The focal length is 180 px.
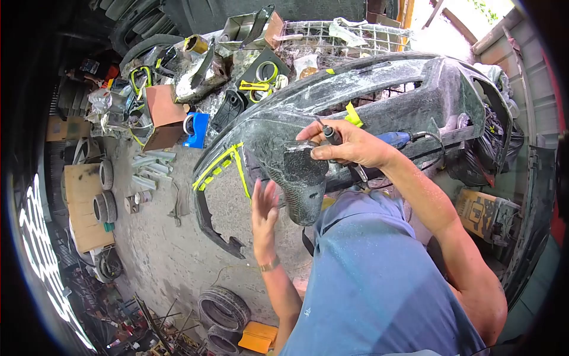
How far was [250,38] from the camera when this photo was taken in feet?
1.805

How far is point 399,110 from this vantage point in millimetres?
387

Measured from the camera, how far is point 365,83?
1.399ft

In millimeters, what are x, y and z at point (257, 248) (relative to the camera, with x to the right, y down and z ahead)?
(-81, 161, 382)

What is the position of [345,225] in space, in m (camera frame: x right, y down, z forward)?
(0.121, 0.112, 0.402)

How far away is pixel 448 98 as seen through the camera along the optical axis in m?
0.387

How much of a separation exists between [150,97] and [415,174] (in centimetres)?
97.9

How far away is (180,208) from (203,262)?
720mm

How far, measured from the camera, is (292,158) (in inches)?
10.90

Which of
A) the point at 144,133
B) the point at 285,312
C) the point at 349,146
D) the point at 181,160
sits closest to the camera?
the point at 349,146

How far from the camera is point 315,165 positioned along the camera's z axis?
282 mm

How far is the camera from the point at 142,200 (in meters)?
1.901

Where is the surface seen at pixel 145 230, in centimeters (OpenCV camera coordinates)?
(-255.8, 92.3, 226.5)

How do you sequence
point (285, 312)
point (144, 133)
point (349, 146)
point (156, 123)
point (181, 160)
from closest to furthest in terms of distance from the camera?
point (349, 146) → point (285, 312) → point (156, 123) → point (144, 133) → point (181, 160)

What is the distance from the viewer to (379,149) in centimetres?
24.7

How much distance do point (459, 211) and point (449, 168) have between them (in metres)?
0.366

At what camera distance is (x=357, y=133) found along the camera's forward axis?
249 millimetres

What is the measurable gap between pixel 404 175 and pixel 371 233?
0.462 ft

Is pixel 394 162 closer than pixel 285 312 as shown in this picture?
Yes

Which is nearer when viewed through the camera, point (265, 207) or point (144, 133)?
point (265, 207)

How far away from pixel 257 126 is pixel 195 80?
0.393m

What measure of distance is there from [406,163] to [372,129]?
205 mm

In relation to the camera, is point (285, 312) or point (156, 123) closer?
point (285, 312)
